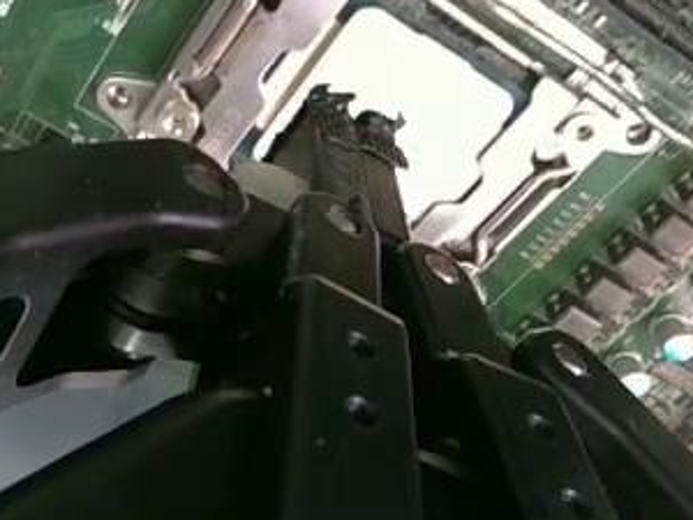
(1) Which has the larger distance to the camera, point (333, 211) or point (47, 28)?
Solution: For point (333, 211) versus point (47, 28), the deeper object is point (47, 28).
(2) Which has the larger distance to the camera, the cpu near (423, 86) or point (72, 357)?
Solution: For the cpu near (423, 86) versus point (72, 357), the deeper object is the cpu near (423, 86).
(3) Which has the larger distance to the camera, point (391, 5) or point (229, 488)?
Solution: For point (391, 5) versus point (229, 488), the deeper object is point (391, 5).
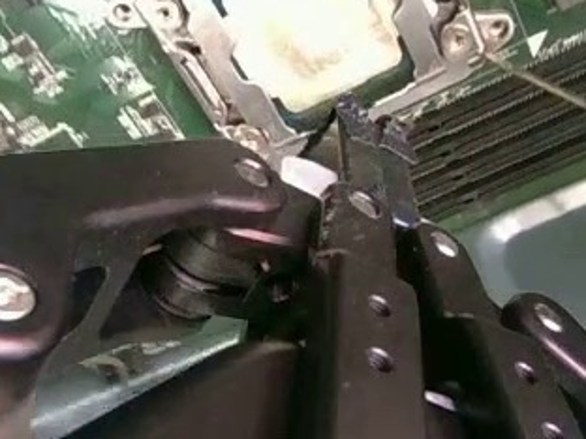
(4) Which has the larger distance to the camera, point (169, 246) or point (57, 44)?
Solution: For point (169, 246) versus point (57, 44), the deeper object is point (57, 44).
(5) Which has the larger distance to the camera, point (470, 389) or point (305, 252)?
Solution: For point (470, 389) versus point (305, 252), the deeper object is point (305, 252).
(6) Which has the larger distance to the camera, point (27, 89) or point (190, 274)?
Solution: For point (27, 89) versus point (190, 274), the deeper object is point (27, 89).
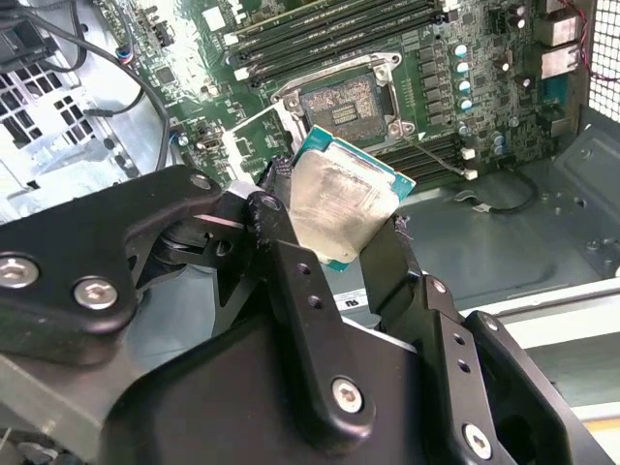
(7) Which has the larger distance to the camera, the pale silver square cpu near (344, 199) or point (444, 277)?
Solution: For the pale silver square cpu near (344, 199) versus point (444, 277), the deeper object is point (444, 277).
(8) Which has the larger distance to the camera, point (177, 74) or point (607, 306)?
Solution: For point (177, 74) versus point (607, 306), the deeper object is point (177, 74).
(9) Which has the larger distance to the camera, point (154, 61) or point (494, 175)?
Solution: For point (154, 61) versus point (494, 175), the deeper object is point (494, 175).
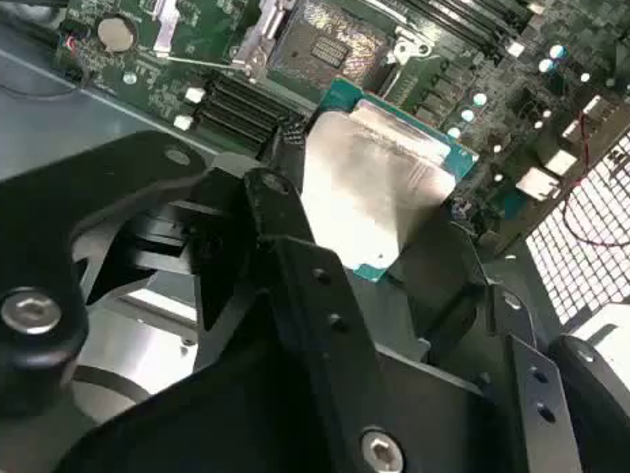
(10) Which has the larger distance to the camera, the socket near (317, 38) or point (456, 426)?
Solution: For the socket near (317, 38) versus point (456, 426), the deeper object is the socket near (317, 38).
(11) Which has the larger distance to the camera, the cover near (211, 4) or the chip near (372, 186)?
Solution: For the cover near (211, 4) versus the chip near (372, 186), the deeper object is the cover.
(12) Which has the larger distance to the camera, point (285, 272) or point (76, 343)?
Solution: For point (285, 272) versus point (76, 343), the deeper object is point (285, 272).
